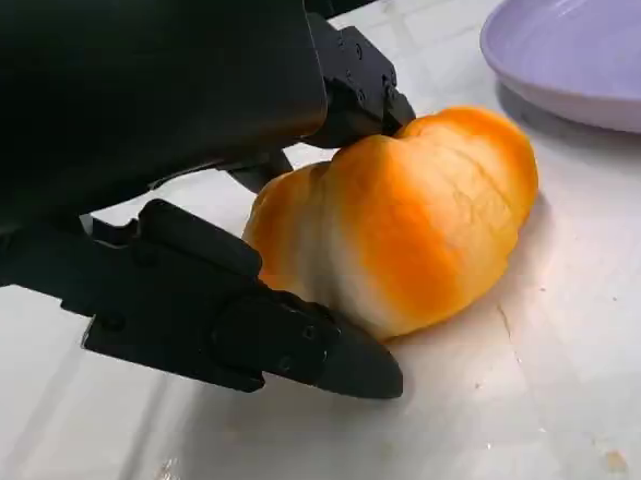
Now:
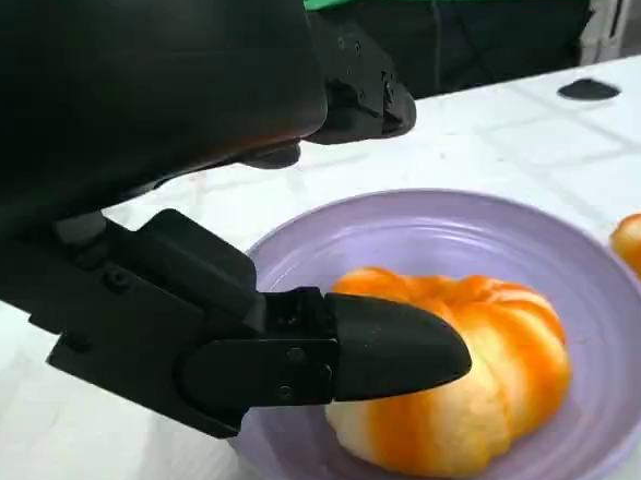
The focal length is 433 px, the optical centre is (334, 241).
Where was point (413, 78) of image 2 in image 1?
out of view
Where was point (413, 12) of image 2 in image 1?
out of view
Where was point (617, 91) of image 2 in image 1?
out of view
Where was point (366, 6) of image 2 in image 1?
out of view
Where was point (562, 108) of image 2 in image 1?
out of view
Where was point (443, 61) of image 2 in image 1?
out of view
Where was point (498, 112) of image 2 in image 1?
out of view
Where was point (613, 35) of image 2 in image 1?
out of view
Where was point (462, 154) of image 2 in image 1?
out of view
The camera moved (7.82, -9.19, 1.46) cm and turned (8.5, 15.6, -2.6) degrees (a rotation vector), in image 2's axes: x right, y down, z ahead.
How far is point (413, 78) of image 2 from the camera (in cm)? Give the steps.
Same point in image 1: out of view, so can't triangulate
Depth by eye ≈ 69.9 cm
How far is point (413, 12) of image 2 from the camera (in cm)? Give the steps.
Same point in image 1: out of view, so can't triangulate
Depth by eye ≈ 65.1 cm
